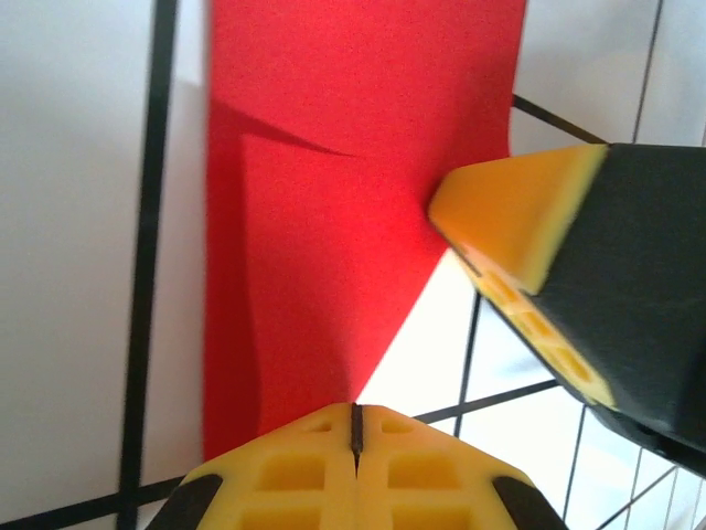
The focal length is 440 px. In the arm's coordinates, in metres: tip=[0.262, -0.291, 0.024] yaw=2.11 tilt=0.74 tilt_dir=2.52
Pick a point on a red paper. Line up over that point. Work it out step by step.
Red paper: pixel (346, 104)
Where the gripper would land: (315, 399)
Offset right in the picture ≈ 0.009 m
Offset up in the picture ≈ 0.069 m
Picture right, in the arm's axes = (cos(yaw), sin(yaw)) = (cos(2.11), sin(2.11)) = (-0.513, 0.858)
Picture up, in the arm's axes = (-sin(yaw), cos(yaw)) = (-0.858, -0.513)
Move = offset right × picture right + offset up × picture up = 0.009 × (-0.513, 0.858) + 0.069 × (-0.858, -0.513) = (-0.064, -0.028) m
New position = tip + move = (0.262, -0.291) + (-0.064, -0.028) = (0.198, -0.319) m
Length of the move = √((-0.064)² + (-0.028)²) = 0.070 m
Lined up already (within 0.02 m)? 0.070 ≥ 0.02, so no
